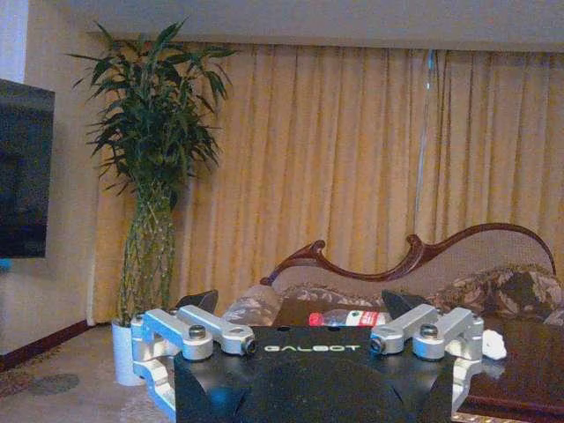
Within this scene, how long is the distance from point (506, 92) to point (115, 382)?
3282mm

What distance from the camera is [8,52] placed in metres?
2.051

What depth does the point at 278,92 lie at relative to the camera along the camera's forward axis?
2675 mm

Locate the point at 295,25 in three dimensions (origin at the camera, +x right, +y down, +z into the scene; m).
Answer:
(0.079, -1.271, 2.291)

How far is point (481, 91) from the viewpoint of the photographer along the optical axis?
2563 millimetres

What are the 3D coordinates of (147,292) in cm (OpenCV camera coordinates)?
(-87.2, 48.8, 221.0)

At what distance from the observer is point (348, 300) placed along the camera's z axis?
185.6 cm

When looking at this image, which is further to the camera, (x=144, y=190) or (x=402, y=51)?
(x=402, y=51)

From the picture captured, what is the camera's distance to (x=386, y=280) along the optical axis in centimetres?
207.3

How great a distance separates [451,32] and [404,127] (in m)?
0.664

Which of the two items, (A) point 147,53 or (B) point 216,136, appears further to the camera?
(B) point 216,136

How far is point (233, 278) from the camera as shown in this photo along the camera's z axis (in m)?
2.716

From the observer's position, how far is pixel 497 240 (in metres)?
2.000

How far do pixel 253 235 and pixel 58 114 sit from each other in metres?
1.588

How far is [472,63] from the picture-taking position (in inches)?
101.22

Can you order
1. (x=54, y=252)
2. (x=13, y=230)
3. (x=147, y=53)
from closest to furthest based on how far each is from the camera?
(x=13, y=230) → (x=147, y=53) → (x=54, y=252)

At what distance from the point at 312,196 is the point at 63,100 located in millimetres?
1876

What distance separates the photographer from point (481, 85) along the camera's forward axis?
2.563 metres

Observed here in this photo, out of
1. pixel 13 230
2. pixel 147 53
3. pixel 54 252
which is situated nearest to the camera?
pixel 13 230

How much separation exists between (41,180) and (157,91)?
2.763 ft

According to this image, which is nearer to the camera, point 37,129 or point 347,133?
point 37,129

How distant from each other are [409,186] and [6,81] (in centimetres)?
255.6

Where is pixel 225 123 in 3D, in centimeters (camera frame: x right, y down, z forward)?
(-45.8, -72.2, 271.0)
